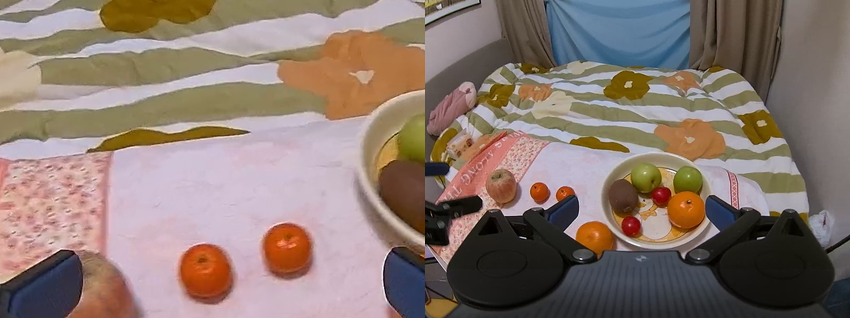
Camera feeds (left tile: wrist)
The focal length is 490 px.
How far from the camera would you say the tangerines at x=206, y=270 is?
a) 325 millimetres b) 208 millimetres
a) 325 millimetres
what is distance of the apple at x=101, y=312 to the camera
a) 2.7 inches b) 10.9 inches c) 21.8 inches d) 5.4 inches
b) 10.9 inches
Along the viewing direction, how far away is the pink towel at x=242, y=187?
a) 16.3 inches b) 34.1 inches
a) 16.3 inches
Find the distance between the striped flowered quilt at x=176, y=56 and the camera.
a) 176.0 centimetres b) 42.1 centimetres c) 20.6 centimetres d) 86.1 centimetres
d) 86.1 centimetres
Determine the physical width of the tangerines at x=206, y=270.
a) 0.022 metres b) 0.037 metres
b) 0.037 metres
